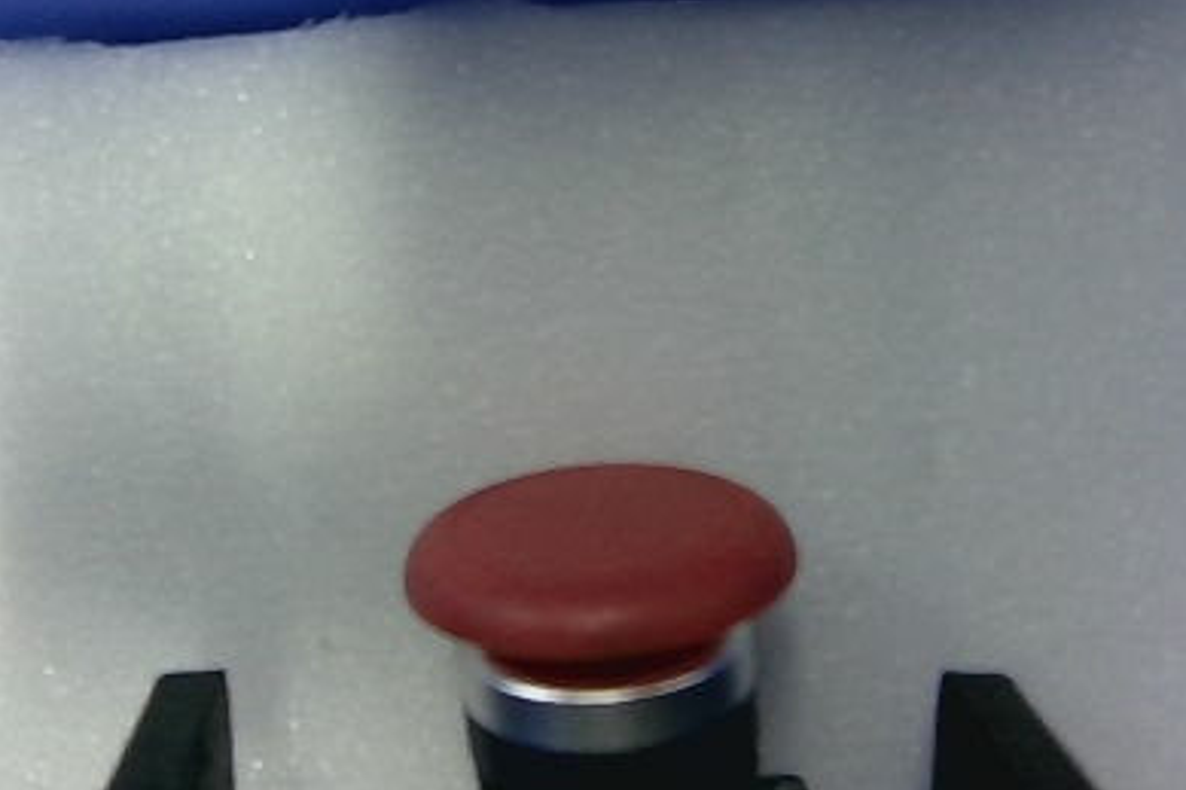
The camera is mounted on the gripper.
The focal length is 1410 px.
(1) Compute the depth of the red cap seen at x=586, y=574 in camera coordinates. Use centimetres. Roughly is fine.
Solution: 13 cm
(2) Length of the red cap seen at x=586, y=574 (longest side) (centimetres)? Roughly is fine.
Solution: 4 cm
